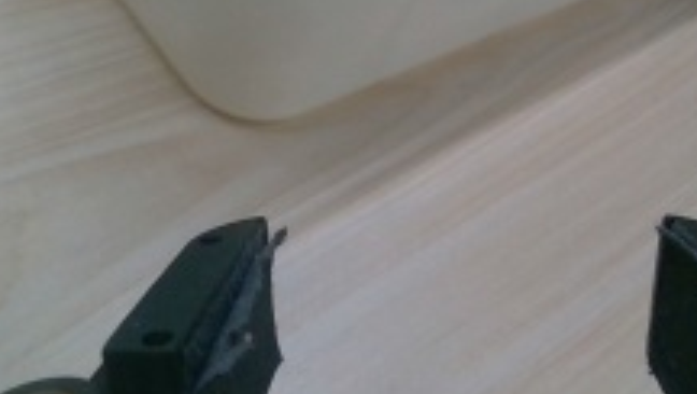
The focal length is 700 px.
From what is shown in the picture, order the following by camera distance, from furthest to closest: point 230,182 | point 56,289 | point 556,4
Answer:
point 556,4 > point 230,182 > point 56,289

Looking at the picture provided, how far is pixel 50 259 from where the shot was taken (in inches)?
7.03

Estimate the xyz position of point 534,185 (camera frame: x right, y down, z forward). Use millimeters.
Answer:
(62, -4, 230)

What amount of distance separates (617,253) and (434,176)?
65mm

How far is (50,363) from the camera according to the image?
16.4 centimetres

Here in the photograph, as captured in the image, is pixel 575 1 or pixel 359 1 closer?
pixel 359 1

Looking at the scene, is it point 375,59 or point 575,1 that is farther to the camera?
point 575,1

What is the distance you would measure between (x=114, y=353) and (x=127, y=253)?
0.119 meters

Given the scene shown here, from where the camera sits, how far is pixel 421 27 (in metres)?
0.223

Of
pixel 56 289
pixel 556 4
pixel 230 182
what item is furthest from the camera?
pixel 556 4

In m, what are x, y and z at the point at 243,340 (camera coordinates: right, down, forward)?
(-0.013, 0.017, 0.085)

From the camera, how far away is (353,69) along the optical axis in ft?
0.712

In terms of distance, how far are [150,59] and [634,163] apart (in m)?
0.170

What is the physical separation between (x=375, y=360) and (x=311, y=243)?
3.8 cm

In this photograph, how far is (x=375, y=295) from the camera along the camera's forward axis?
0.193 meters

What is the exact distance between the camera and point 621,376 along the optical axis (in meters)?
0.196

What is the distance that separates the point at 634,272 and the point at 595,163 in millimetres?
44

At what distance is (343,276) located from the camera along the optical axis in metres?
0.194

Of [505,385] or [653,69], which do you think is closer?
[505,385]

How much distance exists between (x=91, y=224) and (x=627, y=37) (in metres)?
0.227

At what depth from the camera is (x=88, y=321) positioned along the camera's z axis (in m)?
0.172

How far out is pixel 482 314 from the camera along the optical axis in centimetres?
19.7

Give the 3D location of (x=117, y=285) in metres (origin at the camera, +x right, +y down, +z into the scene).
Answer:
(-0.057, 0.022, 0.178)
